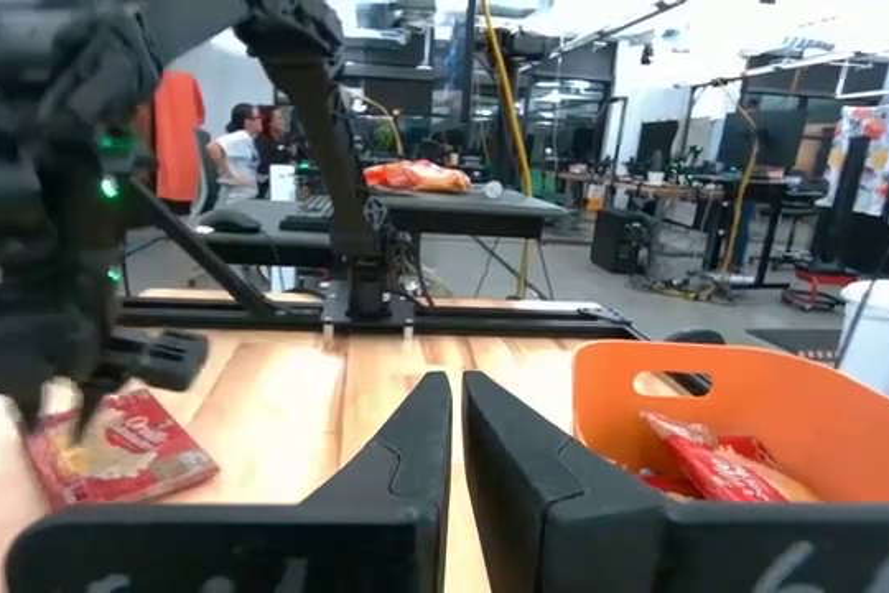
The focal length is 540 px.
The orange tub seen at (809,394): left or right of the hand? Right.
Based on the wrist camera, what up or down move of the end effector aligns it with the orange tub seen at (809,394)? Down: 13.1 cm.
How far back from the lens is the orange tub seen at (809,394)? 35.9 cm.
